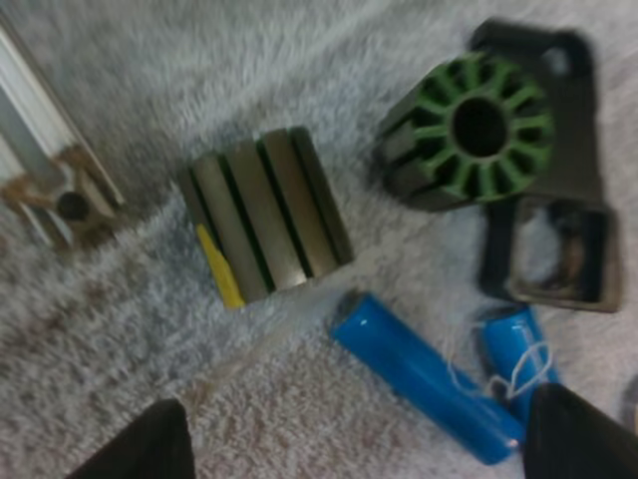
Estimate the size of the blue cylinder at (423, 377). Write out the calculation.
Actual size: about 6.4 cm
Opposite edges: (350, 315), (511, 451)
Apparent size = sqrt((511 - 350)^2 + (451 - 315)^2) = 211 px
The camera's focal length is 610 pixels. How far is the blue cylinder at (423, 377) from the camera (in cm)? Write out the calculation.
Distance from the camera = focal length * actual size / apparent size = 610 * 6.4 / 211 = 18.5 cm
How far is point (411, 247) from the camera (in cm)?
20.0
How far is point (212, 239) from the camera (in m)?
0.159
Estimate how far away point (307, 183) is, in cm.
16.1
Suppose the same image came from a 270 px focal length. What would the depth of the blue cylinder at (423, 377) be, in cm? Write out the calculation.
Distance from the camera = focal length * actual size / apparent size = 270 * 6.4 / 211 = 8.2 cm
